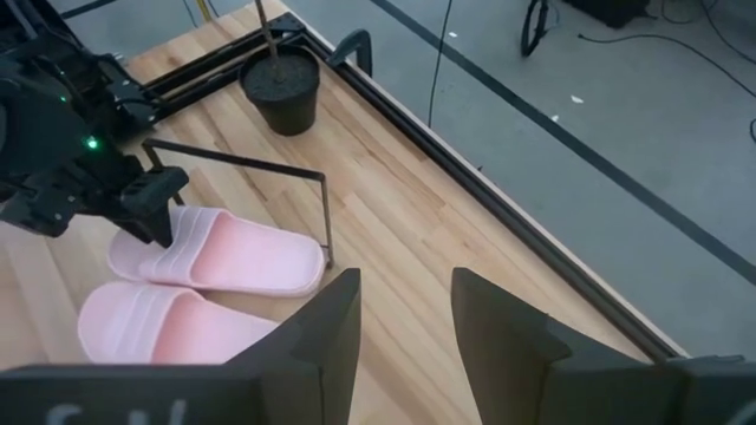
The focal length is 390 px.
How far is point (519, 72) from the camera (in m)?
1.92
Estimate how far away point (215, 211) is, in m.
0.45
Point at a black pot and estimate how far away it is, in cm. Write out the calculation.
Position in the image: (285, 98)
Endpoints: (254, 104), (317, 73)
Size in pixels = √((317 - 254)² + (104 - 73)²) = 70 px
True size ≈ 10.5 cm
Depth = focal length · true size / size in pixels = 390 · 10.5 / 70 = 58.5 cm
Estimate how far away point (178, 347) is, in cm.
39.6
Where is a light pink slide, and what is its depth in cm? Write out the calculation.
Position in the image: (229, 254)
Endpoints: (114, 239), (323, 260)
Size in pixels = √((323 - 114)² + (260 - 239)²) = 210 px
True size ≈ 26.4 cm
Depth = focal length · true size / size in pixels = 390 · 26.4 / 210 = 49.0 cm
